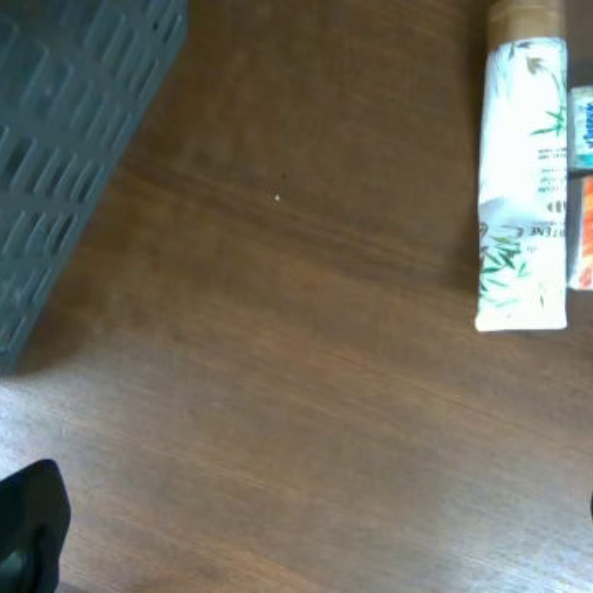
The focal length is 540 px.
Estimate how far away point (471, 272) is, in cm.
37.9
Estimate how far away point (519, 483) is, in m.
0.388
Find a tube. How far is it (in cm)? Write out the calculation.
Location: (524, 104)
Edges: (479, 165), (565, 165)
Span in pixels = 565 - 479 = 86 px
Actual span ~ 5.2 cm
Depth = focal length * actual span / span in pixels = 540 * 5.2 / 86 = 32.7 cm
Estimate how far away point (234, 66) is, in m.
0.373
